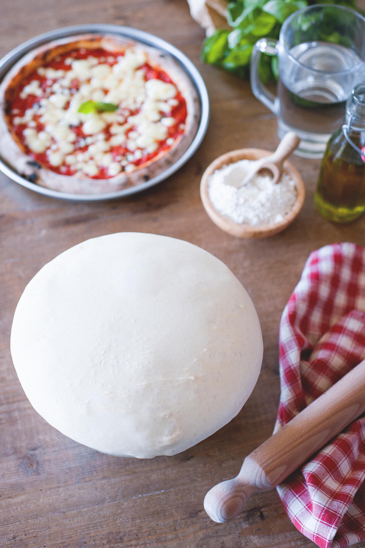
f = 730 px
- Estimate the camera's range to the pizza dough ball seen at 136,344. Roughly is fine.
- About 0.67 metres
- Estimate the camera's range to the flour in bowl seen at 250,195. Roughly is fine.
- About 0.85 metres
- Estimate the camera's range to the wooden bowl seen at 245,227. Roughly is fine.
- About 0.83 metres
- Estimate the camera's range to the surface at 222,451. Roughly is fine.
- About 0.75 metres
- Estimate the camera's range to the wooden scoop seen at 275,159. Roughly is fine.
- About 0.84 metres
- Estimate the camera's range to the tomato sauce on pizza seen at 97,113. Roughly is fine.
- About 0.96 metres
